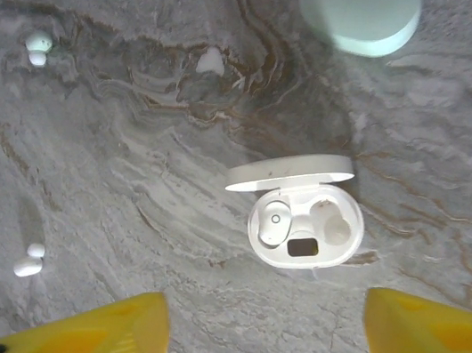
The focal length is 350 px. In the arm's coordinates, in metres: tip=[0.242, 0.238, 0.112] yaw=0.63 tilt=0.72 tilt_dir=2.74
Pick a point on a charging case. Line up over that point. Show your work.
Charging case: pixel (326, 232)
Where the gripper would land: (342, 269)
Gap right in the picture ≈ -0.002 m
Gap up in the picture ≈ 0.019 m
Picture right, in the arm's axes = (cos(yaw), sin(yaw)) = (cos(0.63), sin(0.63)) = (0.808, 0.589)
Picture up, in the arm's axes = (-sin(yaw), cos(yaw)) = (-0.589, 0.808)
Move = gap right × picture right + gap up × picture up = -0.002 × (0.808, 0.589) + 0.019 × (-0.589, 0.808) = (-0.013, 0.014) m
Goal = tip + move = (0.242, 0.238) + (-0.013, 0.014) = (0.229, 0.252) m
Length of the move = √((-0.013)² + 0.014²) = 0.019 m
Lined up before the move (within 0.02 m)? 0.019 < 0.02, so yes
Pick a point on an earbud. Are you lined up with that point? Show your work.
Earbud: pixel (276, 214)
Where the gripper would land: (342, 269)
Gap right in the picture ≈ -0.027 m
Gap up in the picture ≈ 0.029 m
Picture right, in the arm's axes = (cos(yaw), sin(yaw)) = (cos(0.63), sin(0.63)) = (0.808, 0.589)
Picture up, in the arm's axes = (-sin(yaw), cos(yaw)) = (-0.589, 0.808)
Move = gap right × picture right + gap up × picture up = -0.027 × (0.808, 0.589) + 0.029 × (-0.589, 0.808) = (-0.039, 0.008) m
Goal = tip + move = (0.242, 0.238) + (-0.039, 0.008) = (0.203, 0.246) m
Length of the move = √((-0.039)² + 0.008²) = 0.040 m
Lined up (within 0.02 m)? 0.040 ≥ 0.02, so no
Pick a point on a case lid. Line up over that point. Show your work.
Case lid: pixel (308, 170)
Where the gripper would land: (342, 269)
Gap right in the picture ≈ -0.001 m
Gap up in the picture ≈ 0.044 m
Picture right, in the arm's axes = (cos(yaw), sin(yaw)) = (cos(0.63), sin(0.63)) = (0.808, 0.589)
Picture up, in the arm's axes = (-sin(yaw), cos(yaw)) = (-0.589, 0.808)
Move = gap right × picture right + gap up × picture up = -0.001 × (0.808, 0.589) + 0.044 × (-0.589, 0.808) = (-0.027, 0.035) m
Goal = tip + move = (0.242, 0.238) + (-0.027, 0.035) = (0.215, 0.273) m
Length of the move = √((-0.027)² + 0.035²) = 0.044 m
Lined up before the move (within 0.02 m)? 0.044 ≥ 0.02, so no
